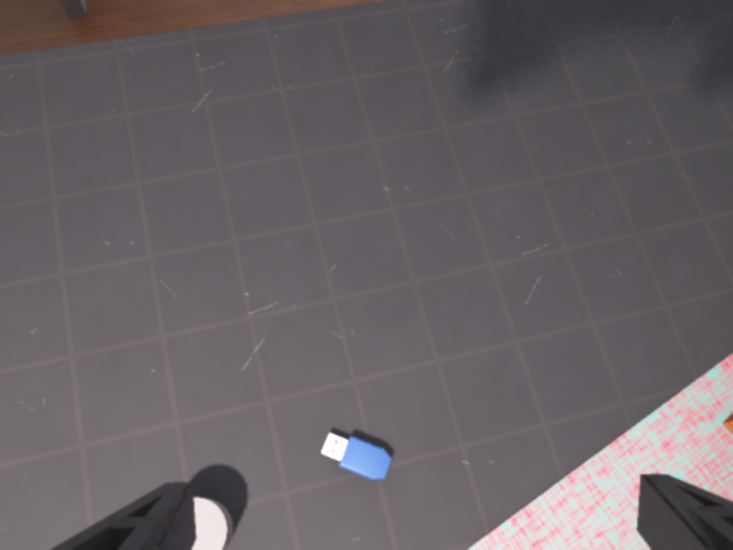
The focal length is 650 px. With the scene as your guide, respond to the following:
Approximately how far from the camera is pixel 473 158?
45.8 centimetres

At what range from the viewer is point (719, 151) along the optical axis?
478mm

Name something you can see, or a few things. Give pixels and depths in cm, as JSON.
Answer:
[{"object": "cylinder", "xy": [212, 526], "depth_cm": 33.4}, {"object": "plug", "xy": [358, 456], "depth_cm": 37.4}]

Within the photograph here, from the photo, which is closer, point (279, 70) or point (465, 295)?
point (465, 295)

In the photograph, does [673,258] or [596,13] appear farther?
[596,13]

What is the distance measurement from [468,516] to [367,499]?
60mm

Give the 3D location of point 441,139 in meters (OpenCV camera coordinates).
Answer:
(0.053, -0.095, 0.461)

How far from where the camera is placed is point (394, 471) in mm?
381

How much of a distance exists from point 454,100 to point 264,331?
21.6cm

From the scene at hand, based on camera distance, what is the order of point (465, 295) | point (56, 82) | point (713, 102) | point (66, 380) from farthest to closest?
point (713, 102) → point (56, 82) → point (465, 295) → point (66, 380)

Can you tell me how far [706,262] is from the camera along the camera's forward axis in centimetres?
44.5

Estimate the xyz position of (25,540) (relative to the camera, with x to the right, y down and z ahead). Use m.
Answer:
(-0.184, 0.143, 0.352)

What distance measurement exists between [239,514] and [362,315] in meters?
0.137

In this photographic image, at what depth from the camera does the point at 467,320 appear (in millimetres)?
417

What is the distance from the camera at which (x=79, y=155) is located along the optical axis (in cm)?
43.2

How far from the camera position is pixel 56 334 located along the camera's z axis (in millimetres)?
391

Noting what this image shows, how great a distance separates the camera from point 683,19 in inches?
20.37

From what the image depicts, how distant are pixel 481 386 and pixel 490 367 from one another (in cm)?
1.3
